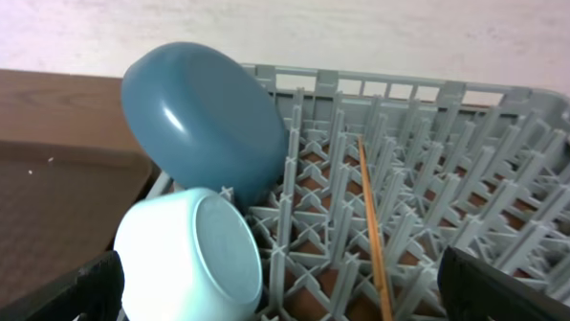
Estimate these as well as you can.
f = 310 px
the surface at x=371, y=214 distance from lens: 35 centimeters
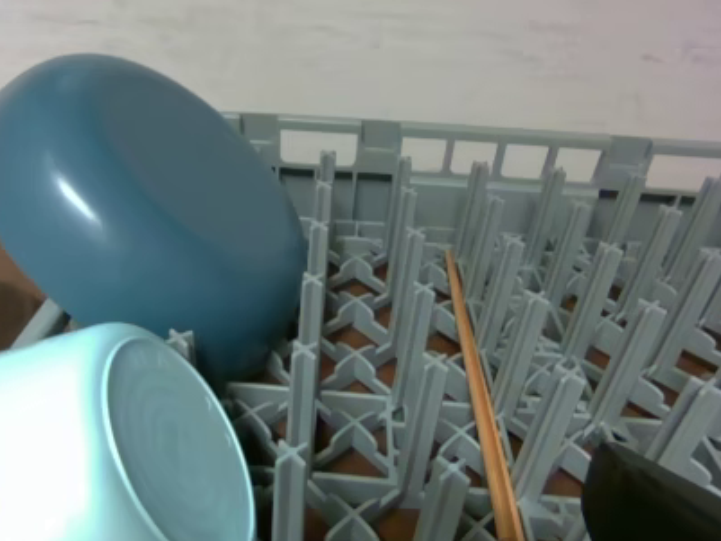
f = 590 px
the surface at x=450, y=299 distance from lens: 41 centimeters
